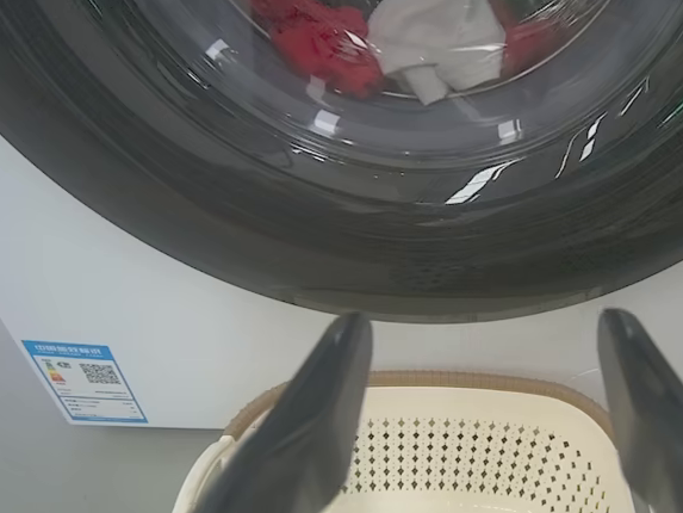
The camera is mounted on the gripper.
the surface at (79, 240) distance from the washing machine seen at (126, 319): 0.073 m.
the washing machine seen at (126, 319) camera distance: 0.467 m.
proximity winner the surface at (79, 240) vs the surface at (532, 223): The surface at (532, 223).
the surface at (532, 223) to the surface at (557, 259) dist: 0.027 m.
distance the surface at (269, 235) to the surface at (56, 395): 0.305 m.
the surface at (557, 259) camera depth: 0.320 m.
